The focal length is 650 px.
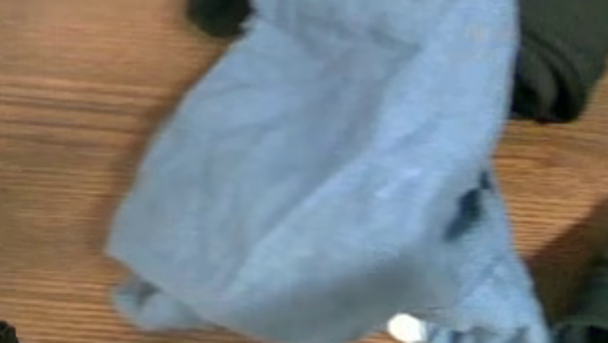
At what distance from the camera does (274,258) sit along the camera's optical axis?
0.598ft

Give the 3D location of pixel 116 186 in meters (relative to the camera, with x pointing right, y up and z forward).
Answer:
(-0.075, -0.006, 0.265)

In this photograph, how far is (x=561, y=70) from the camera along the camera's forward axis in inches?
9.80

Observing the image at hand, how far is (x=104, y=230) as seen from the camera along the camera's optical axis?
0.829ft

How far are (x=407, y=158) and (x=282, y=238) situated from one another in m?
0.041

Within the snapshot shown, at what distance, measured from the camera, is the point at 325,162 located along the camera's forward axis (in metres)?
0.183

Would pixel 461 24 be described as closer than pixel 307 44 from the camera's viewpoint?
Yes

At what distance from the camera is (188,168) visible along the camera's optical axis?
0.207 metres

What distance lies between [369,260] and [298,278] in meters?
0.021

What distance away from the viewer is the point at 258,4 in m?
0.226

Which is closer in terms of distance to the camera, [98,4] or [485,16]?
[485,16]

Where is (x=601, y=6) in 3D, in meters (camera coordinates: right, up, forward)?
(0.135, 0.074, 0.282)

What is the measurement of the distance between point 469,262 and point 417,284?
1.8cm

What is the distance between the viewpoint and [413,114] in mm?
179

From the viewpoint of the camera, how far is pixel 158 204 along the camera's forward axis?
205 millimetres

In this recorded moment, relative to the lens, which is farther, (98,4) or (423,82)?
(98,4)

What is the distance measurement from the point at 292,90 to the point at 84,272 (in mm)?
104

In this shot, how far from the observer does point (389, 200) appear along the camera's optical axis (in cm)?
17.2

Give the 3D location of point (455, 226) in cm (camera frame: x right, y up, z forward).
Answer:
(4.4, -1.6, 19.0)

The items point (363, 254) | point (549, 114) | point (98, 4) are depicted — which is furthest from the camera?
point (98, 4)

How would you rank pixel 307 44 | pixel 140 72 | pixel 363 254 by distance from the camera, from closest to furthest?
1. pixel 363 254
2. pixel 307 44
3. pixel 140 72

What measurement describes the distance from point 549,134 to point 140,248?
17.7 cm
